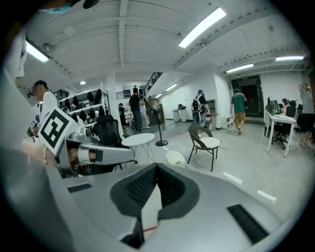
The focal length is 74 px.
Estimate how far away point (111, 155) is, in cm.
11.6
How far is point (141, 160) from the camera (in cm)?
157.3
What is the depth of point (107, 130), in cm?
136.6
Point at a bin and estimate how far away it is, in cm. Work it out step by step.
Location: (176, 158)
Opposite edges: (165, 155), (185, 160)
Span in pixels = sqrt((185 - 165)^2 + (160 - 155)^2) = 21 px
Real span: about 26.0 cm
Distance from the camera = focal length * real span / span in pixels = 74 * 26.0 / 21 = 91.6 cm
